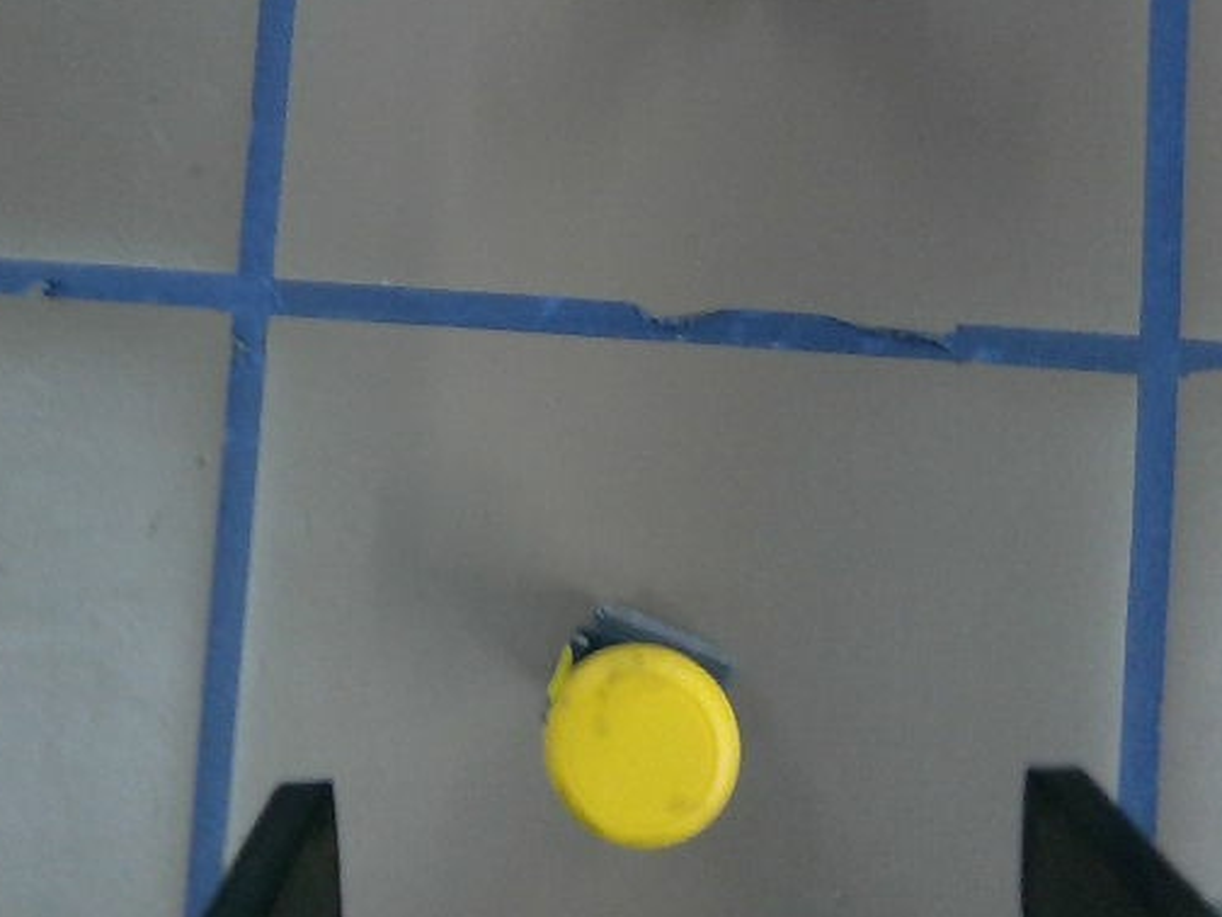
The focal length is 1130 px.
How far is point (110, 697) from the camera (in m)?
0.304
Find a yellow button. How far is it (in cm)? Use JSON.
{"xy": [641, 721], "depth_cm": 22.0}
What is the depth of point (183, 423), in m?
0.305
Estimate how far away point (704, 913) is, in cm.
29.1
